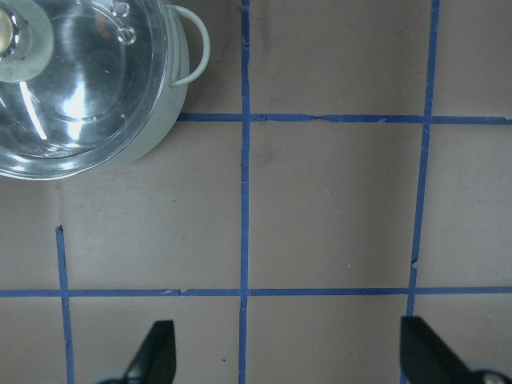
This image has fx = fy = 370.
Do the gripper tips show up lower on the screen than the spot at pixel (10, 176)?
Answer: Yes
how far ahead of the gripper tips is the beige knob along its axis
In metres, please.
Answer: 0.127 m
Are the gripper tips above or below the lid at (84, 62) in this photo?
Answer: Below
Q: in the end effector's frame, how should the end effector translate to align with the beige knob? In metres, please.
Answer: Left by 0.196 m; up by 0.166 m
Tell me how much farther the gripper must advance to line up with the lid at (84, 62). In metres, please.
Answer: 0.278 m
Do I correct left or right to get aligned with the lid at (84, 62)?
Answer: Left
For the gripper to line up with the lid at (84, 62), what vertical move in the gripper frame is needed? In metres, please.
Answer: Up by 0.175 m
